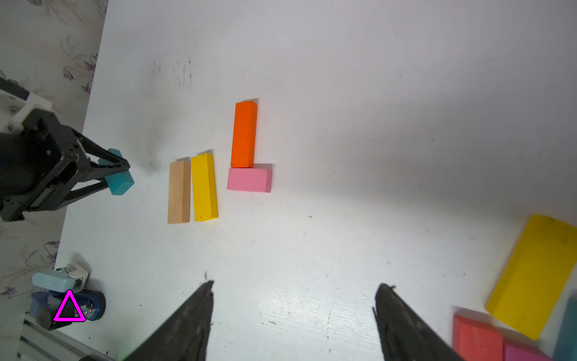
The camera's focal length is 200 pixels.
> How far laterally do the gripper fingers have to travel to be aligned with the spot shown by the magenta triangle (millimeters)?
338 millimetres to the left
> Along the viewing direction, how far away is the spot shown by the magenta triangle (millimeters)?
Approximately 306 millimetres
